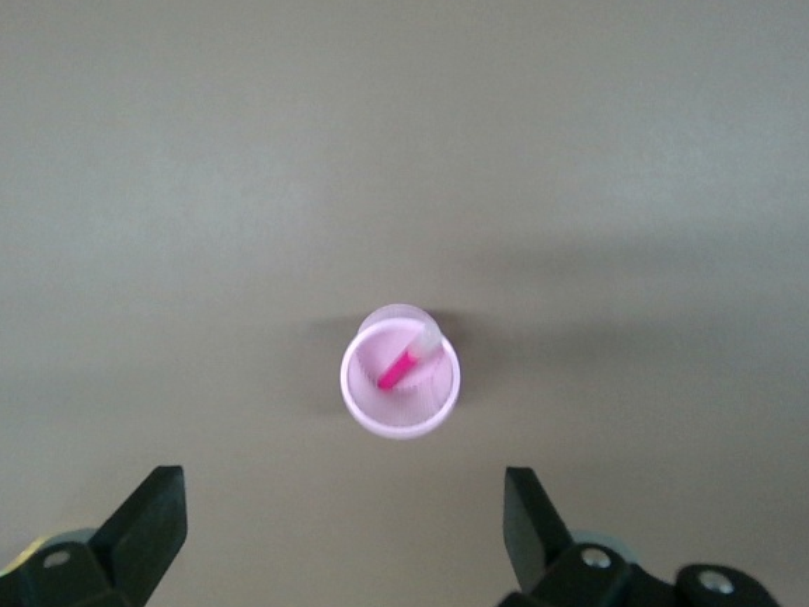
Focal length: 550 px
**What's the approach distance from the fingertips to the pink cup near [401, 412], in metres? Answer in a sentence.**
The along-axis distance from the fingertips to the pink cup near [401, 412] works out to 0.284 metres.

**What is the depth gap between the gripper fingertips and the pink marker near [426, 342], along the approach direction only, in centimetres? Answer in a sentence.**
Looking down the gripper's axis, the fingertips are behind the pink marker near [426, 342] by 23.9 centimetres.

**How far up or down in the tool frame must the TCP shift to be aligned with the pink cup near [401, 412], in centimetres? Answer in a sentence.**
The gripper's vertical error to the pink cup near [401, 412], expressed in its own frame, is 6.0 centimetres down.

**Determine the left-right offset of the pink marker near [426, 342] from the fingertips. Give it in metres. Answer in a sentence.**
To line the gripper up with the pink marker near [426, 342], it needs to move 0.045 metres to the right.

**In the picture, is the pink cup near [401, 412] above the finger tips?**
Yes.

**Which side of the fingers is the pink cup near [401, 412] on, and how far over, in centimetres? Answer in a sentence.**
The side offset from the fingertips to the pink cup near [401, 412] works out to 2.8 centimetres to the right.

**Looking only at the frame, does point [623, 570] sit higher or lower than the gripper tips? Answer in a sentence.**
Point [623, 570] is lower in the frame.

